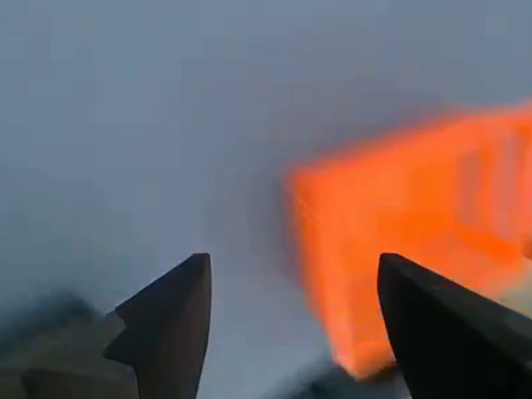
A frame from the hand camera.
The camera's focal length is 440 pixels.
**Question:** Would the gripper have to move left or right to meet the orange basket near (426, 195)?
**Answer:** Right.

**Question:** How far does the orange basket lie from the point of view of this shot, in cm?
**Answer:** 31.6 cm.

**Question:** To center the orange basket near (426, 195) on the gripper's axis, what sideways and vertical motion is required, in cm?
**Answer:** Right: 11.6 cm, then down: 5.0 cm.

